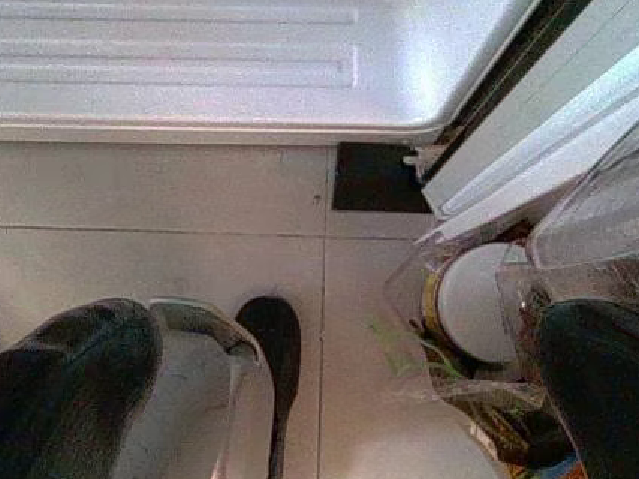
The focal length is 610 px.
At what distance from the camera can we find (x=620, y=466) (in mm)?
83

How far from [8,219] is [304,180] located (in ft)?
1.047

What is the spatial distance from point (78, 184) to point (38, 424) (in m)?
0.631

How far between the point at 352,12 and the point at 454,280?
27.0 cm

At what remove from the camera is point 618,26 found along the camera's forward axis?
20.1 cm

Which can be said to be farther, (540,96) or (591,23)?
(540,96)

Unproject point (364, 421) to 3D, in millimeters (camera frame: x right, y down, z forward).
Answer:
(46, 191, 635)

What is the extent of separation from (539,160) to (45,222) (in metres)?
0.536

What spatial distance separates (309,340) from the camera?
2.113ft

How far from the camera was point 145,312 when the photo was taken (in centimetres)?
10.4

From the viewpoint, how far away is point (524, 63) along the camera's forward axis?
333 mm

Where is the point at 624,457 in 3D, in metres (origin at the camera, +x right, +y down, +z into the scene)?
(0.041, 0.030, 0.082)

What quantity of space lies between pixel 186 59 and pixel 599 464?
54.2 cm

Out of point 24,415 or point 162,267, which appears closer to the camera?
point 24,415

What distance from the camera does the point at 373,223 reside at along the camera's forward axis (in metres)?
0.644

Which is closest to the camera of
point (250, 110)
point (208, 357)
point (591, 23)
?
point (591, 23)

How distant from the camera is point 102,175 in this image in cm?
64.9

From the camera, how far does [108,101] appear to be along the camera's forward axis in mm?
563

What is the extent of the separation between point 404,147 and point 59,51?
338 millimetres

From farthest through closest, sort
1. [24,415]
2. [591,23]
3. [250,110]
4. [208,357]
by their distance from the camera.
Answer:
[250,110] → [208,357] → [591,23] → [24,415]

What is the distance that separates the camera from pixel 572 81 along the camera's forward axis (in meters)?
0.245

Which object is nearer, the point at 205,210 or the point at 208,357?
the point at 208,357

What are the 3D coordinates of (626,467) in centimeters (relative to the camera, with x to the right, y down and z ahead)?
(4.1, 3.1, 8.1)
